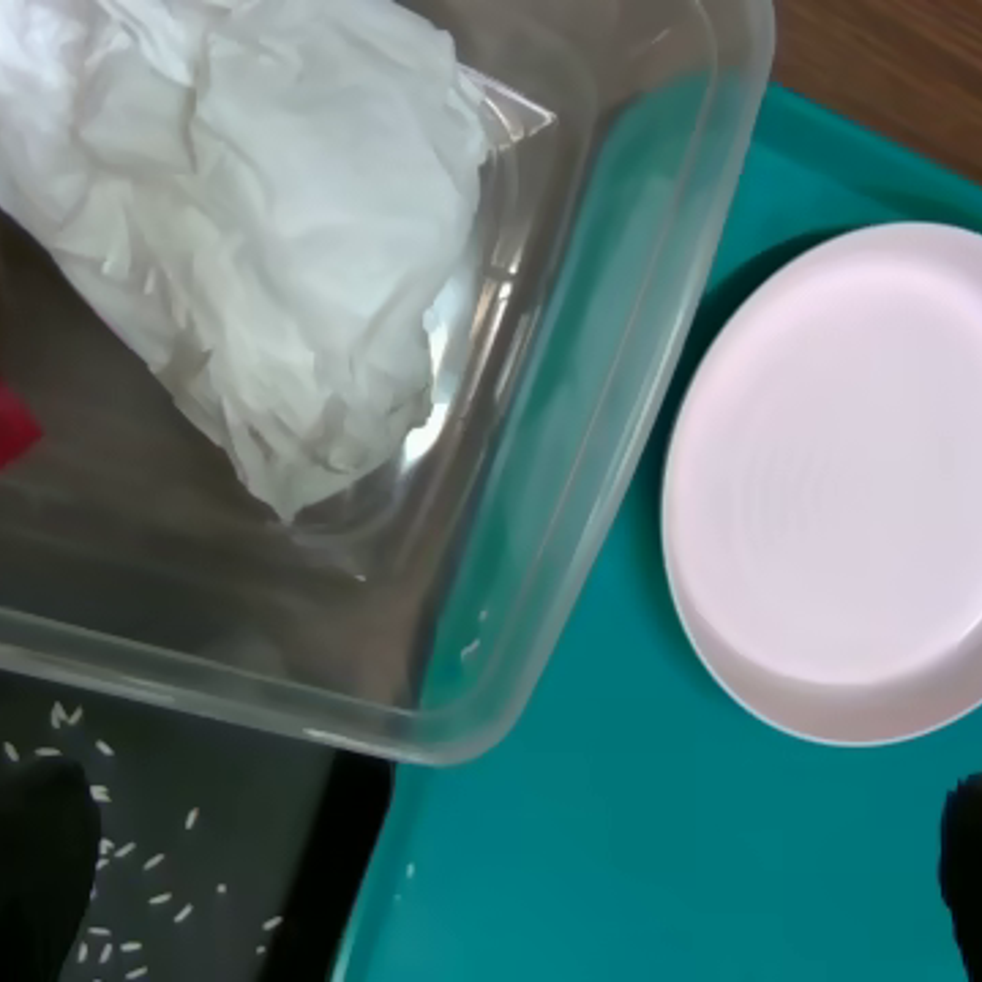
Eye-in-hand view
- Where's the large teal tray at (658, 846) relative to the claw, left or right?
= right
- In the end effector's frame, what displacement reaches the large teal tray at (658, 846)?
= 0.051 m to the right, 0.194 m down and 0.170 m forward
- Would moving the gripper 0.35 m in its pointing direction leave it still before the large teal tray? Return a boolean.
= False
